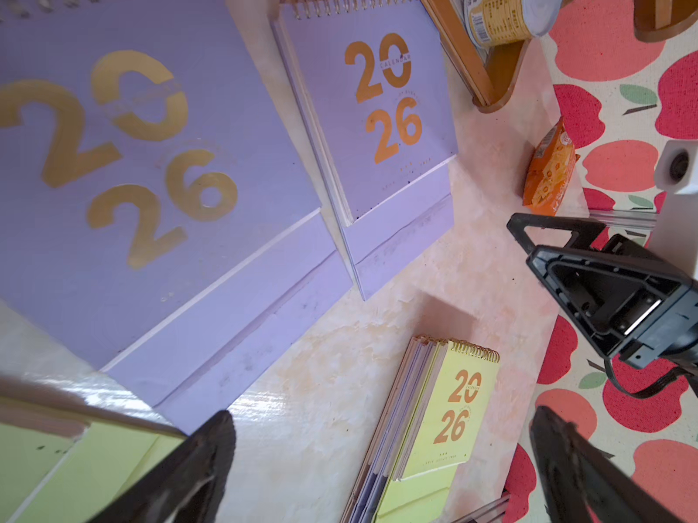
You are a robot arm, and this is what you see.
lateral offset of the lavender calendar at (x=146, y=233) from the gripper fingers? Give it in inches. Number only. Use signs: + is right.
-4.9
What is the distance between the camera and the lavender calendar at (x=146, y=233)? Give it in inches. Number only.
6.2
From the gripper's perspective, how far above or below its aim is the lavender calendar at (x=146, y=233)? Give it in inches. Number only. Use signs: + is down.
-1.1
